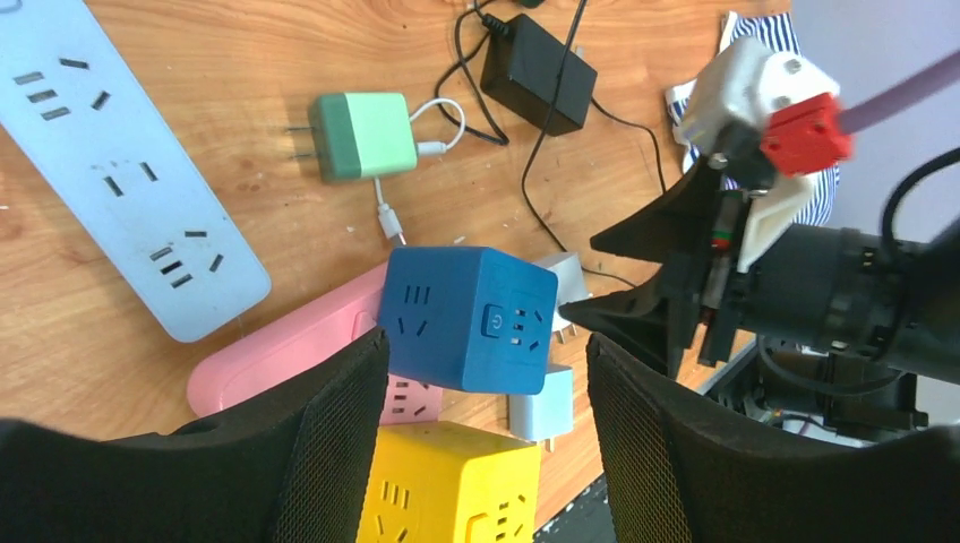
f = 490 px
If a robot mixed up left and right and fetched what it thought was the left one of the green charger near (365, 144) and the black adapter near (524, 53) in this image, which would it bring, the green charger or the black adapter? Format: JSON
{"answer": "the black adapter"}
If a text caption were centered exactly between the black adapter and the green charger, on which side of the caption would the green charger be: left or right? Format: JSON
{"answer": "left"}
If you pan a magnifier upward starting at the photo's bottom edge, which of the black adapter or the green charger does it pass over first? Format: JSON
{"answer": "the green charger"}
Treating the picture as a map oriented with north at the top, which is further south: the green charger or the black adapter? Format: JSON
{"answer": "the green charger"}
